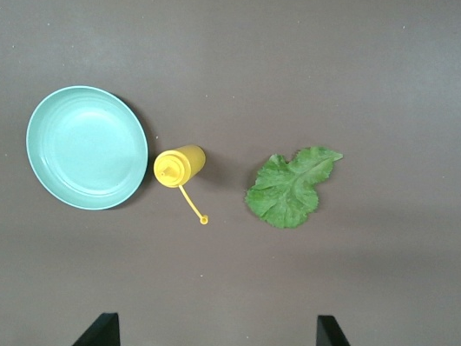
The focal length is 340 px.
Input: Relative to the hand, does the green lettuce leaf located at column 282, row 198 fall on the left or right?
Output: Right
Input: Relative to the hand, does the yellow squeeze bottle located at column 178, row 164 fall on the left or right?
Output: Left
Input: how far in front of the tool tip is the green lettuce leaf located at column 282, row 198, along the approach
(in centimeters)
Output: 40.2cm
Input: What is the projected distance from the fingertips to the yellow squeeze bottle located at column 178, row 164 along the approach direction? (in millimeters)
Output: 258mm
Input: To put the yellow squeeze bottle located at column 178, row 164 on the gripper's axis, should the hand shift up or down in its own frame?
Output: Up
